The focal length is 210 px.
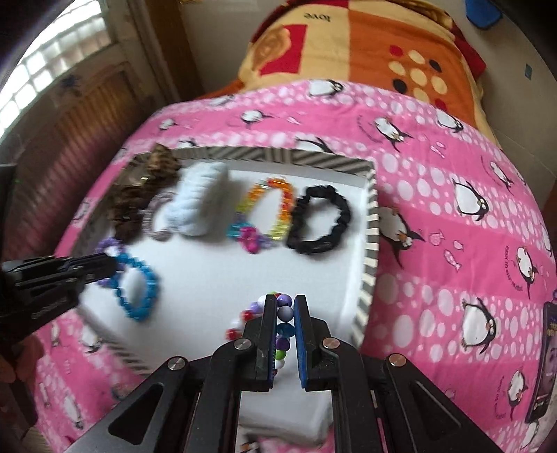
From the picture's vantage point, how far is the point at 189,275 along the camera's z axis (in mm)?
181

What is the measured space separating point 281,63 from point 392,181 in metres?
0.293

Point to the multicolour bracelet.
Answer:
(281, 327)

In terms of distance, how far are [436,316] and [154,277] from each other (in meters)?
0.257

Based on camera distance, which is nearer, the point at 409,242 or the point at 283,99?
the point at 409,242

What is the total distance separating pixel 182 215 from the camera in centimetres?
17.3

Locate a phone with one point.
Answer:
(542,362)

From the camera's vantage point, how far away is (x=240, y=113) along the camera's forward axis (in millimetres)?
284

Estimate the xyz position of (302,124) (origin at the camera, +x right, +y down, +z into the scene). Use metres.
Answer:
(0.028, -0.155, 0.239)

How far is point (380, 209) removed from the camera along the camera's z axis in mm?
189

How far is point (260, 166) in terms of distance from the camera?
0.727 feet

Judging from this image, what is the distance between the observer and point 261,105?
279mm

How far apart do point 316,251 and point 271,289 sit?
0.153 ft

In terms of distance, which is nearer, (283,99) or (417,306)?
(417,306)

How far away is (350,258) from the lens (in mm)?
170

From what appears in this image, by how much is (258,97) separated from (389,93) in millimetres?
205

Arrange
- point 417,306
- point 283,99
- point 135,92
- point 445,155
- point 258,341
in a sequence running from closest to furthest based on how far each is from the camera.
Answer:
point 258,341, point 417,306, point 445,155, point 283,99, point 135,92

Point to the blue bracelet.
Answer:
[136, 289]

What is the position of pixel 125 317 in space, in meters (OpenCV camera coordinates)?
(-0.156, 0.071, 0.166)

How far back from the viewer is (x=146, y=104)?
436 mm
